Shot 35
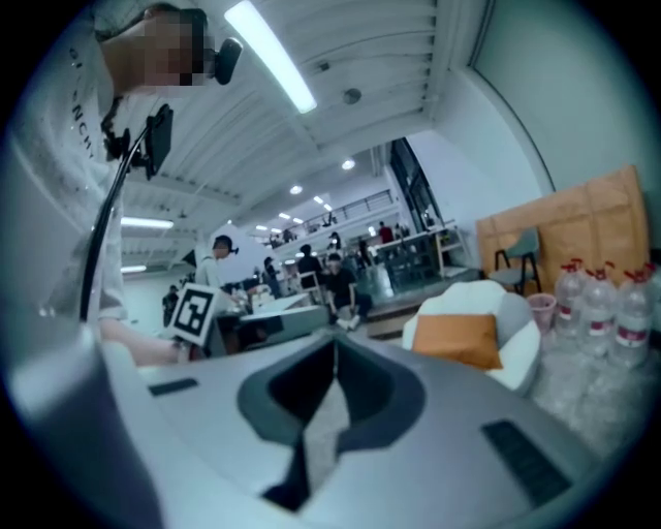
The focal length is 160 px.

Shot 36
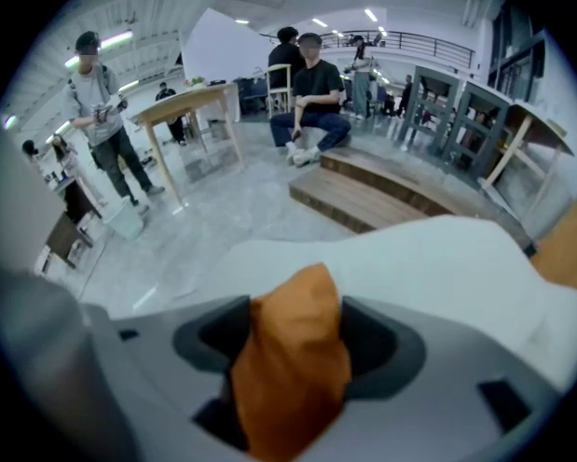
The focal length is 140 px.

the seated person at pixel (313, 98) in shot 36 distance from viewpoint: 900 mm
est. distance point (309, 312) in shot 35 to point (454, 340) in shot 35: 925 mm
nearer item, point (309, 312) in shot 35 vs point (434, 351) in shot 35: point (309, 312) in shot 35
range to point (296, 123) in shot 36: 1110 mm
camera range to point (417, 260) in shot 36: 81 mm
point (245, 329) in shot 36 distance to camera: 87 mm
